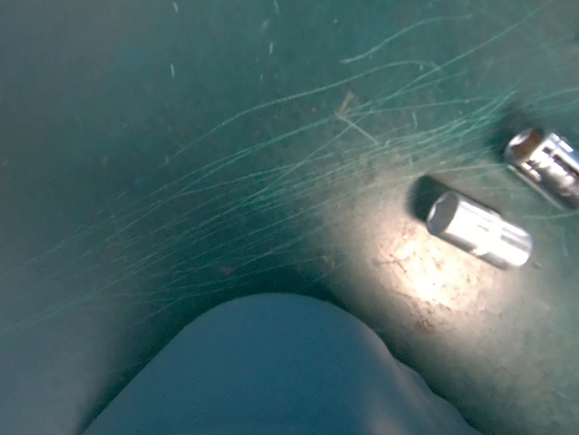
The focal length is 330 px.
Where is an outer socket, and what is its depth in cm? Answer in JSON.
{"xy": [464, 222], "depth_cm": 8.7}
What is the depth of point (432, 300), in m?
0.10
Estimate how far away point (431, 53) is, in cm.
8.7
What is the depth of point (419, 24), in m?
0.09
